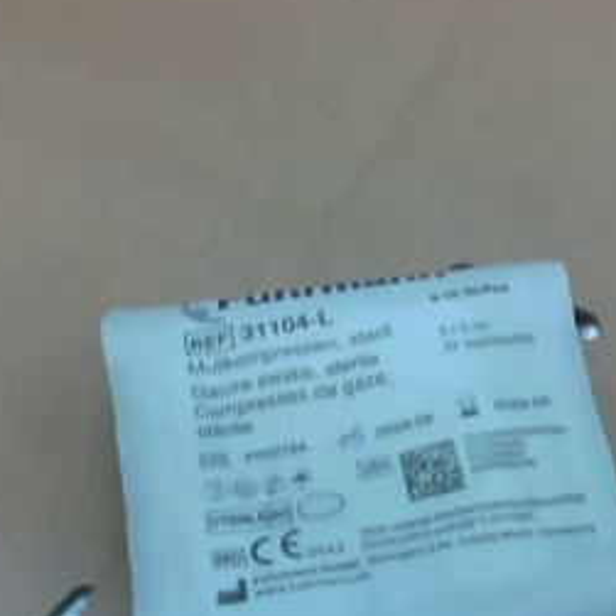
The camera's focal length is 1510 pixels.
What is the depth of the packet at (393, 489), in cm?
21.4
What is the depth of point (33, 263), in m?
0.264
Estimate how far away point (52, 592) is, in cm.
23.6
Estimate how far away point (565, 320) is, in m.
0.229
